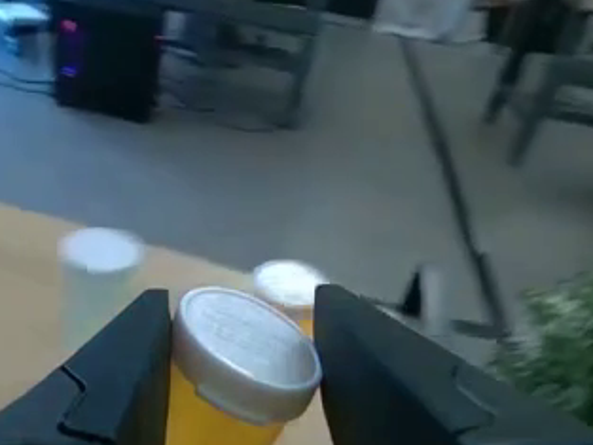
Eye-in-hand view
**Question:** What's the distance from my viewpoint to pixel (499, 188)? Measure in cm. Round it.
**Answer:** I'd say 305 centimetres.

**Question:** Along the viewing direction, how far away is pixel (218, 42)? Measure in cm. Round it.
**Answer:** Looks like 308 centimetres.

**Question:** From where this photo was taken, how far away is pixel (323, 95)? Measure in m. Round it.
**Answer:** Looks like 3.57 metres.

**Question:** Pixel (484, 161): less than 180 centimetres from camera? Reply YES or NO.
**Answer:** NO

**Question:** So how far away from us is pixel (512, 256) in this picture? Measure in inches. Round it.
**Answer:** Around 100 inches.

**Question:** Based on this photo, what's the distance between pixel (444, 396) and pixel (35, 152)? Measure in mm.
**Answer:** It's about 2445 millimetres.

